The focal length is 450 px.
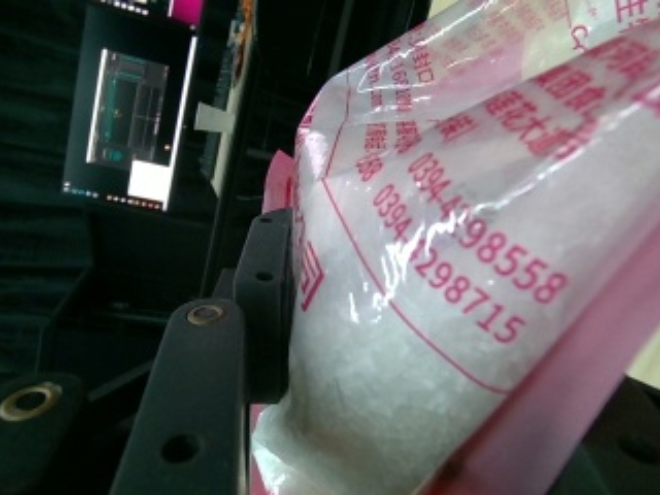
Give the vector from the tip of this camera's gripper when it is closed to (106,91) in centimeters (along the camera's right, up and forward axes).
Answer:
(-79.7, 54.8, 145.6)

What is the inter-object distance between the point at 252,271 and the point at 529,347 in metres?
0.056

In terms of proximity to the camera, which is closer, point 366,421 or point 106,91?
point 366,421

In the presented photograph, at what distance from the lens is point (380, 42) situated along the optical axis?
3.816 ft

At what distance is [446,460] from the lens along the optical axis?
0.067 m

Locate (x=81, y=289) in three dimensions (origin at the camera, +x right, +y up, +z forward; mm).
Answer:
(-1022, -174, 1809)

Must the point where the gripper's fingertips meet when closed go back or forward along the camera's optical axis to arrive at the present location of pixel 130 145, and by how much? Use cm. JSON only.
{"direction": "forward", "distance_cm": 149.4}

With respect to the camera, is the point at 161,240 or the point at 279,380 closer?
the point at 279,380

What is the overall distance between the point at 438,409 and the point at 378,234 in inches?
1.08

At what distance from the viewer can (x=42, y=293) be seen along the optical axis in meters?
1.998

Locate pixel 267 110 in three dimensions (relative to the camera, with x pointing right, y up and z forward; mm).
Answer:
(-233, 507, 1650)

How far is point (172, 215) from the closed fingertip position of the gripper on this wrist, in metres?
1.723

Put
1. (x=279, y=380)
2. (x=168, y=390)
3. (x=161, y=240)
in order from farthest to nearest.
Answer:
1. (x=161, y=240)
2. (x=279, y=380)
3. (x=168, y=390)

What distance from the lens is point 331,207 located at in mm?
79

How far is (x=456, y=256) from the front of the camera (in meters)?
0.061

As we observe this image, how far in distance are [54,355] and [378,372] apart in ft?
5.448

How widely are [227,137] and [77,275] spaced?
1265 millimetres

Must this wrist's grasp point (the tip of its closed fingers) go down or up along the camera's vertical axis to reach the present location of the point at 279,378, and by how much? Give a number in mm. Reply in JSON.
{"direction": "down", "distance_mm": 29}

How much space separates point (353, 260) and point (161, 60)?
69.29 inches

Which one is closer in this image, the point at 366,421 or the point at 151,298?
the point at 366,421

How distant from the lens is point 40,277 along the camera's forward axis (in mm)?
1987

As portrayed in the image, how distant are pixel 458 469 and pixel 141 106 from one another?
175.6 centimetres

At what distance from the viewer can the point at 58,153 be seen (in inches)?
75.57

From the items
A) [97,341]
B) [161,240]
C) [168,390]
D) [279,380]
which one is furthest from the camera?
[161,240]

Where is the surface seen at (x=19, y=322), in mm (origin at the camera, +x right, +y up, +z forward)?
(-1421, -345, 2002)

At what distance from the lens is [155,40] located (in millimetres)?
1574

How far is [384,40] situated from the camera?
1.146m
